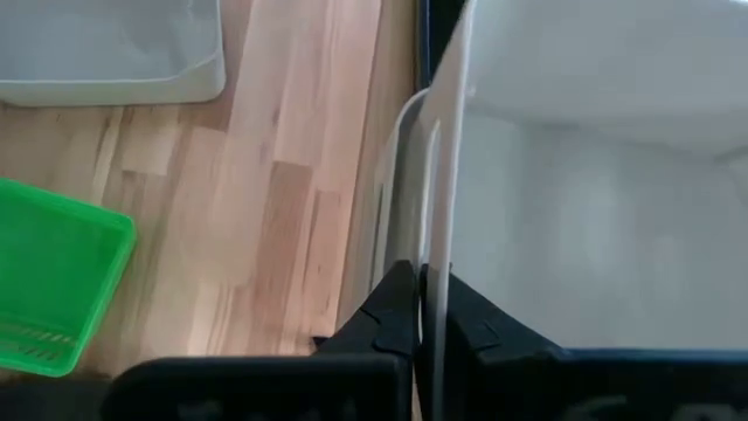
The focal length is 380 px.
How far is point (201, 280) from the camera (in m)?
0.331
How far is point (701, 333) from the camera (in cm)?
17.9
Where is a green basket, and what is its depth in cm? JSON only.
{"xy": [66, 239], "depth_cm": 30.4}
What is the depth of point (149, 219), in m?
0.326
